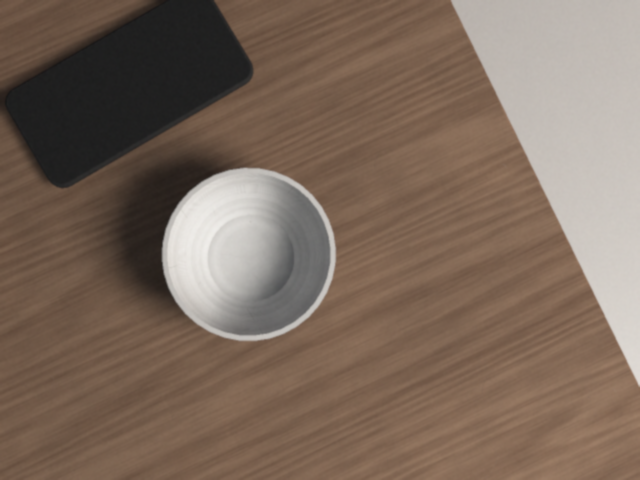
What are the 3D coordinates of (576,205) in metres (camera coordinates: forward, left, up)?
(1.696, -0.380, 0.051)

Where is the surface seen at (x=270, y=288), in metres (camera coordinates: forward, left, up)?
(0.723, 0.031, -0.031)

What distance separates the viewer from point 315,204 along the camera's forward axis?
691 millimetres

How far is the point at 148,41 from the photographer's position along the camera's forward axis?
2.394 ft

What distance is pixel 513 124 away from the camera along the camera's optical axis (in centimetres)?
170.3

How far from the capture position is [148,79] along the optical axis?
0.73 meters

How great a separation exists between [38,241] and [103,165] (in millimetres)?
63

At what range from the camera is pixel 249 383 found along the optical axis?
0.72 metres

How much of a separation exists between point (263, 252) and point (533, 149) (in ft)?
3.44

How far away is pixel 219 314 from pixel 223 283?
0.079 ft

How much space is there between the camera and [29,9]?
2.419 ft

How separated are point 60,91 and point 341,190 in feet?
0.62

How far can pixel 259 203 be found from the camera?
28.38 inches

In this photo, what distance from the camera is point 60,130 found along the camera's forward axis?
0.72m

